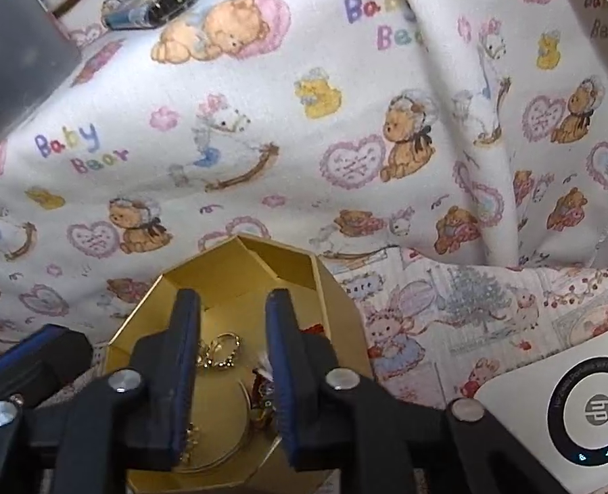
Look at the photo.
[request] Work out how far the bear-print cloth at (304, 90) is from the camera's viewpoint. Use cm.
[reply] 14.1
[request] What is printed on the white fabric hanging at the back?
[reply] It is printed with teddy bears, rocking horses, yellow ducks, pink hearts and lettering.
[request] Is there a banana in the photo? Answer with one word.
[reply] No
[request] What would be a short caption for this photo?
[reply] Gripper over a gold jewelry box
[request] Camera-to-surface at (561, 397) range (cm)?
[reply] 12.8
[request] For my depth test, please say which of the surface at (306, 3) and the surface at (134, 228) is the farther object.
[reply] surface at (134, 228)
